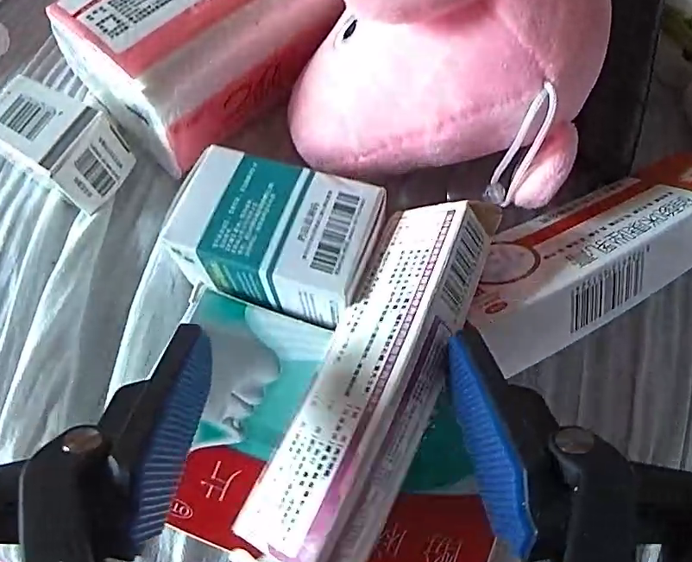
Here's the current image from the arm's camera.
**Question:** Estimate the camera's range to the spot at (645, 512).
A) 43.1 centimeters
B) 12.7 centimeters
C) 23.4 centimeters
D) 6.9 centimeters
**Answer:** D) 6.9 centimeters

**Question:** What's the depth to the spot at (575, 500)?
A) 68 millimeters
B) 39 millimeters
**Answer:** A) 68 millimeters

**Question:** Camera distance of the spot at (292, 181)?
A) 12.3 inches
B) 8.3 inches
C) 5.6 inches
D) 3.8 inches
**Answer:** C) 5.6 inches

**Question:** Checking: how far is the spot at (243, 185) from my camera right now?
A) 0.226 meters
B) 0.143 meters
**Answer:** B) 0.143 meters

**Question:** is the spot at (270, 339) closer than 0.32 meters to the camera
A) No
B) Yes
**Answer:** B) Yes

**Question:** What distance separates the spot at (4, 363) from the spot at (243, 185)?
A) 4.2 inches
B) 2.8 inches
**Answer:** A) 4.2 inches

